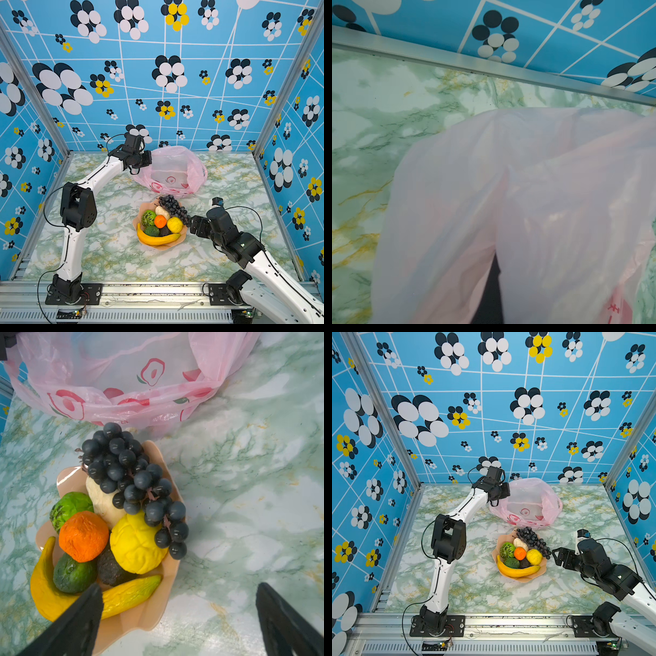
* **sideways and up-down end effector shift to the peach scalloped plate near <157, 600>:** left by 1.9 cm, down by 9.5 cm
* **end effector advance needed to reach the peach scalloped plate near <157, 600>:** 6.0 cm
